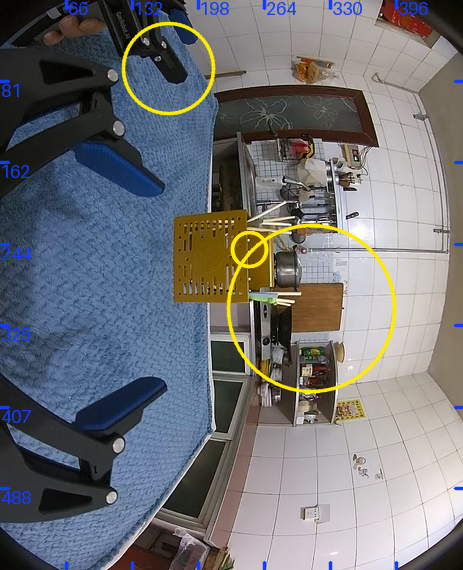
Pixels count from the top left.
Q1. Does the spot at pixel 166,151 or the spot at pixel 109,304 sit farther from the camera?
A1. Looks like the spot at pixel 166,151.

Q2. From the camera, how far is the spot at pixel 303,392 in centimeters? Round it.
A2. 155 cm or so.

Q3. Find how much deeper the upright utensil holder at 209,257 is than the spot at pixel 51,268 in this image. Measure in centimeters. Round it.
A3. Depth difference is 21 cm.

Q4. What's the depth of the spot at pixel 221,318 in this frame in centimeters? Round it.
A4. Approximately 141 cm.

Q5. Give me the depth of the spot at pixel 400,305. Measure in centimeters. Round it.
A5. The spot at pixel 400,305 sits about 158 cm away.

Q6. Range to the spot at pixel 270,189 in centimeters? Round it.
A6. Around 159 cm.

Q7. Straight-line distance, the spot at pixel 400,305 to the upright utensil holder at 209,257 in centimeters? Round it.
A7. Best guess: 204 cm.

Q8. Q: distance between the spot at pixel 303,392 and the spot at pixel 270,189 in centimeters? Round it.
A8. That's roughly 164 cm.

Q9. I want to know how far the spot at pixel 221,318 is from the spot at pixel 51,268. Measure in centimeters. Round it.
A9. My estimate is 129 cm.

